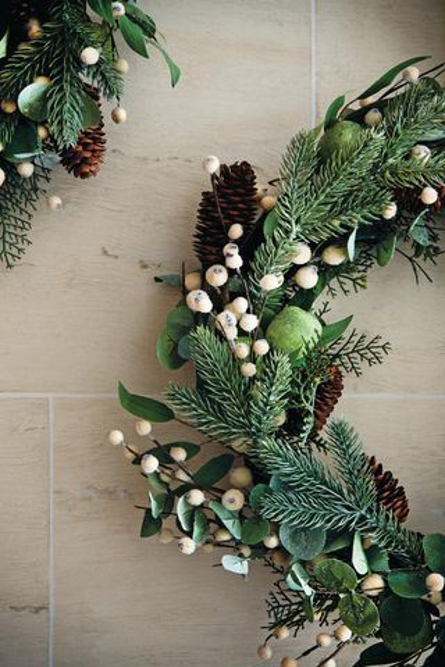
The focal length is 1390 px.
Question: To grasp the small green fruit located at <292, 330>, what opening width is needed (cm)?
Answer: About 3.4 centimetres, judging by the image.

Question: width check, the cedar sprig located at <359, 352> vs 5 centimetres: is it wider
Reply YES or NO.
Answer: NO

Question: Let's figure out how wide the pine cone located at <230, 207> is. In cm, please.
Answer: Probably around 3.7 centimetres.

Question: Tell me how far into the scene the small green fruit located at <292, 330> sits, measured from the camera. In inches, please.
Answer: The camera is 34.3 inches from the small green fruit located at <292, 330>.

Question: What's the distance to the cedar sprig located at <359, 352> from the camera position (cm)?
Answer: It's 92.0 centimetres away.

